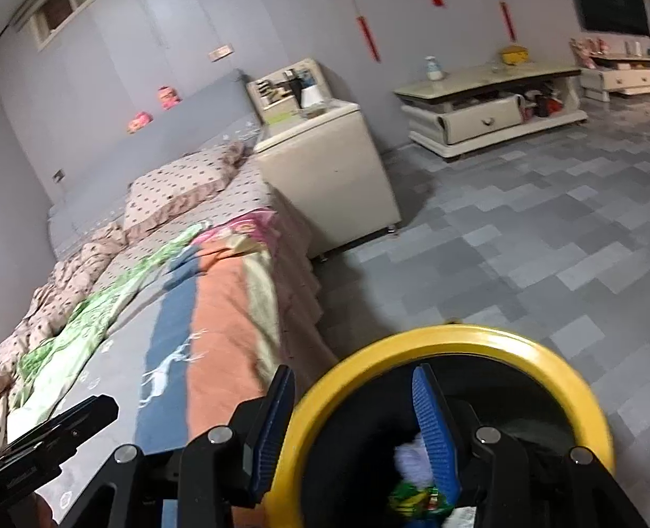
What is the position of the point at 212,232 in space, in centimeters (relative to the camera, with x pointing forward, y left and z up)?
(99.2, 35.7, 10.2)

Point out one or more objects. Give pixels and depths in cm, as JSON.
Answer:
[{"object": "yellow-rimmed bin", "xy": [560, 370], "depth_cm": 20.0}]

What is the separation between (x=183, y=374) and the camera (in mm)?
437

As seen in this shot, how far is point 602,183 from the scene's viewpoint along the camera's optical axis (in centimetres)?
113.5

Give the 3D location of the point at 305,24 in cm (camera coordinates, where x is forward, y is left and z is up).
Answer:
(185.7, 18.1, 170.2)

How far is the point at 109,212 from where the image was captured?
1964mm

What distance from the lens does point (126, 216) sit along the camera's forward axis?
1.688m

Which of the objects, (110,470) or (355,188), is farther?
(355,188)

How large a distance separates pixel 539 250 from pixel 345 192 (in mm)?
809

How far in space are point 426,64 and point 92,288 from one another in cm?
265.8

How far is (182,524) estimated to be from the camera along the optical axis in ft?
0.149

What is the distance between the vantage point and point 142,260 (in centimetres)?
131.5

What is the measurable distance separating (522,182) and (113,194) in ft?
8.429

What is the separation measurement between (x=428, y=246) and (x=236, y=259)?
2.908 feet

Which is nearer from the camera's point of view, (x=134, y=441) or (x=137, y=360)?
(x=134, y=441)

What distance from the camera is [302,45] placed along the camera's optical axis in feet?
6.375

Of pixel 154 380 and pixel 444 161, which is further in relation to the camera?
pixel 444 161

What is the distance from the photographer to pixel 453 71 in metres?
2.114
